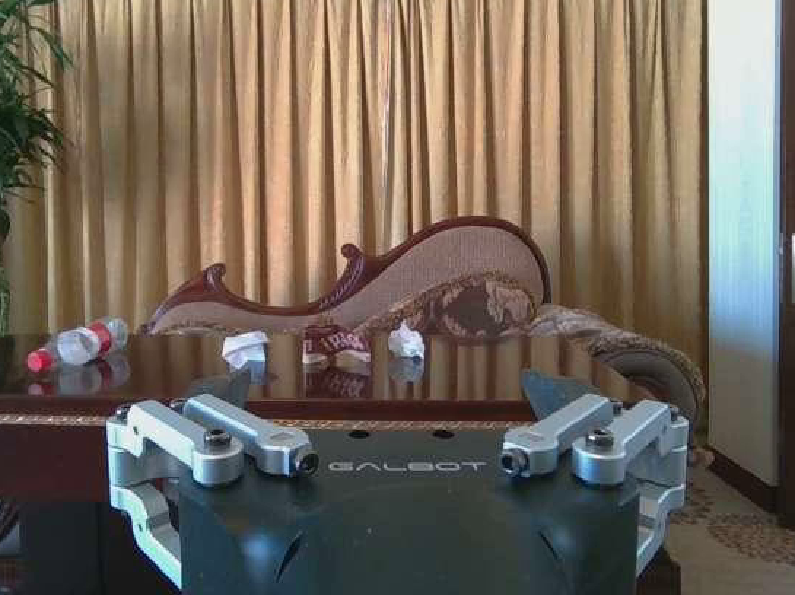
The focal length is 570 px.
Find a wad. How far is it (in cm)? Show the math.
Position in the image: (245, 349)
Opposite edges: (222, 354), (265, 346)
Apparent span = √((265 − 222)² + (354 − 346)²) = 44 px
Physical span ≈ 7.4 cm
Distance = focal length × physical span / apparent span = 570 × 7.4 / 44 = 95.9 cm
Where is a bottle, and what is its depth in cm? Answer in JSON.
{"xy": [76, 346], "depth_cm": 93.7}
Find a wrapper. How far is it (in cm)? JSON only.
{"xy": [333, 343], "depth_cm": 95.3}
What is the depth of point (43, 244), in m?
2.997
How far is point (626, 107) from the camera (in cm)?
282.8
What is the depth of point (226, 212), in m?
2.943
